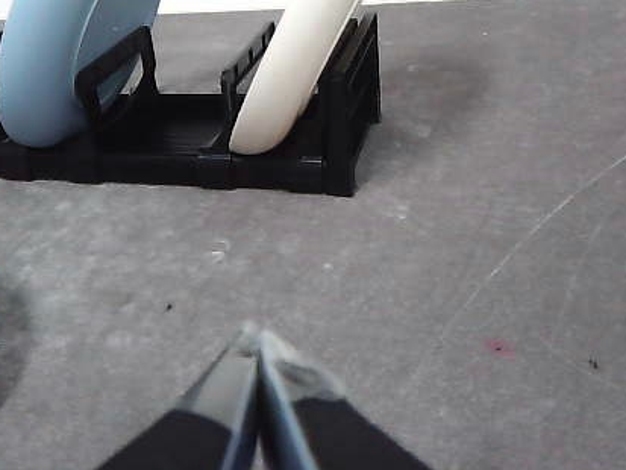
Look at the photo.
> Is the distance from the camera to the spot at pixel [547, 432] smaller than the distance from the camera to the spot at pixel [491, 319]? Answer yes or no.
yes
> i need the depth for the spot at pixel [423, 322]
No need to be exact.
about 32 cm
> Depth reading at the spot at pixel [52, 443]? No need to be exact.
about 28 cm
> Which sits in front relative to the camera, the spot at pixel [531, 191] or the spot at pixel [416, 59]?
the spot at pixel [531, 191]
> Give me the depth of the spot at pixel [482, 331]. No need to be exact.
about 31 cm
